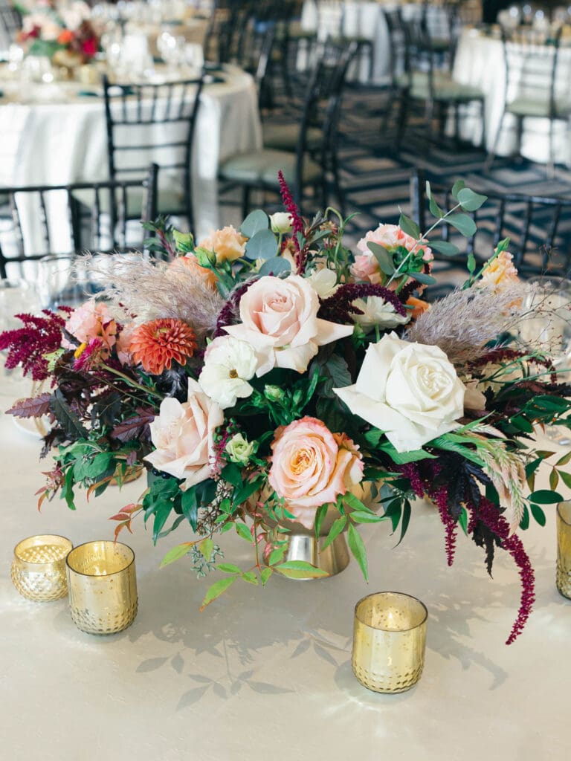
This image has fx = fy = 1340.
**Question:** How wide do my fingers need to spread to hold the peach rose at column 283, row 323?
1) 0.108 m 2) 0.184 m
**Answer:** 1)

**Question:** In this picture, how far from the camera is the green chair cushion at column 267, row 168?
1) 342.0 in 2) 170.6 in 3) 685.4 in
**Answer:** 2)

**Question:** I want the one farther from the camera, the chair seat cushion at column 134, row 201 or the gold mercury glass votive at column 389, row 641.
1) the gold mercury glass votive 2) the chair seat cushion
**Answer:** 2)

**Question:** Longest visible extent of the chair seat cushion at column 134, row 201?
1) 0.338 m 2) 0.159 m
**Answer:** 1)

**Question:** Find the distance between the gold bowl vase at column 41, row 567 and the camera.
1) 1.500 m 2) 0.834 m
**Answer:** 1)

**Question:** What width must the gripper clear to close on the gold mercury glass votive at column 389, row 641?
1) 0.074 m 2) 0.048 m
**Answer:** 1)

